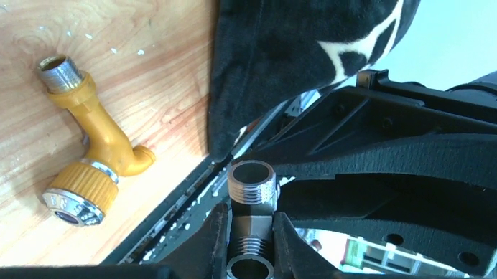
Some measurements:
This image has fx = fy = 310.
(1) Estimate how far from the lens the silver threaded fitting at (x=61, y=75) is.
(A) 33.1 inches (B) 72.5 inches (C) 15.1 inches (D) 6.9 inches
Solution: D
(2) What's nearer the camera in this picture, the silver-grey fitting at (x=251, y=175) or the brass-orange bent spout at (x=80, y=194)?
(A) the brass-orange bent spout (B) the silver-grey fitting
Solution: B
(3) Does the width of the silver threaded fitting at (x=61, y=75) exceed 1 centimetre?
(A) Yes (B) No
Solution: A
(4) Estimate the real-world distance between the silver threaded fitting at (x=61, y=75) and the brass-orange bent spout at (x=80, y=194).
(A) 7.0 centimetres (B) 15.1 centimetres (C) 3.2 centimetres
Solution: A
